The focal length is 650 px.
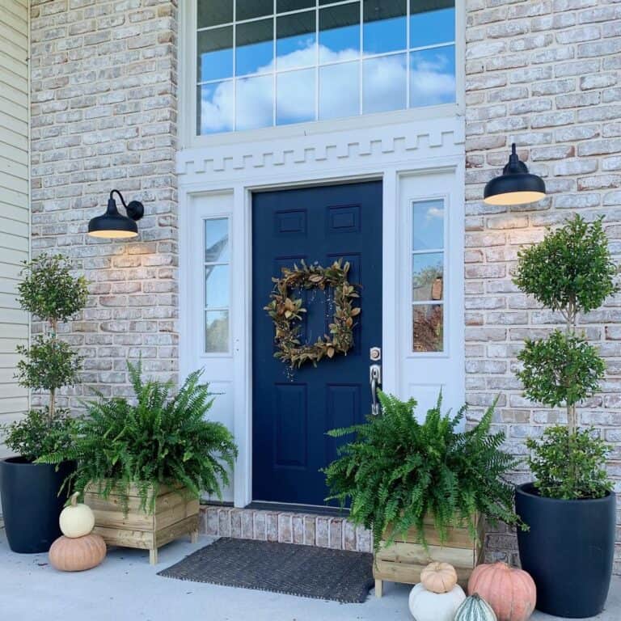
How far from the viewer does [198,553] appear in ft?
11.5

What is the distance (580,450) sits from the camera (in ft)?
9.23

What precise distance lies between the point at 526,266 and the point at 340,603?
5.64 feet

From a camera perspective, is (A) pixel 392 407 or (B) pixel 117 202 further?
(B) pixel 117 202

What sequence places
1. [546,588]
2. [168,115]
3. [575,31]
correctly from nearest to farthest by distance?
[546,588]
[575,31]
[168,115]

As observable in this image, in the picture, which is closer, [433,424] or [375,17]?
[433,424]

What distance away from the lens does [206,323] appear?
13.5 feet

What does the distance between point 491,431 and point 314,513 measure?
111cm

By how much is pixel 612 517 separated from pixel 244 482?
203cm

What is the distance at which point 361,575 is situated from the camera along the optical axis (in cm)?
319

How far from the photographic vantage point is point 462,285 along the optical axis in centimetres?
348

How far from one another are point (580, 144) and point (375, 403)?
1.71m

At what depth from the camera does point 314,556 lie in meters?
3.45

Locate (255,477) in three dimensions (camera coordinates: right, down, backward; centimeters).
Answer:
(-34, 102, -397)

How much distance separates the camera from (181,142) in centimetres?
411

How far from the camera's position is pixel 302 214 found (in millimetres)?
3906

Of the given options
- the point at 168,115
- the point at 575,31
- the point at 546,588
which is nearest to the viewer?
the point at 546,588

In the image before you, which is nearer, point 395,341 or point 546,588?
point 546,588

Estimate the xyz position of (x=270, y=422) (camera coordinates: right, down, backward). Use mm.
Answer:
(-242, 677, -3926)

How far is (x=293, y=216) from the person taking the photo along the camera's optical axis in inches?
154

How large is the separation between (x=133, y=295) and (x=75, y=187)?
0.85 meters

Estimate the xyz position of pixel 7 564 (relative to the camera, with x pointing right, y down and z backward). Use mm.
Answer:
(-1581, 1328, -3393)

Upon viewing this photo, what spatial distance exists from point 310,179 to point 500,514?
210 cm
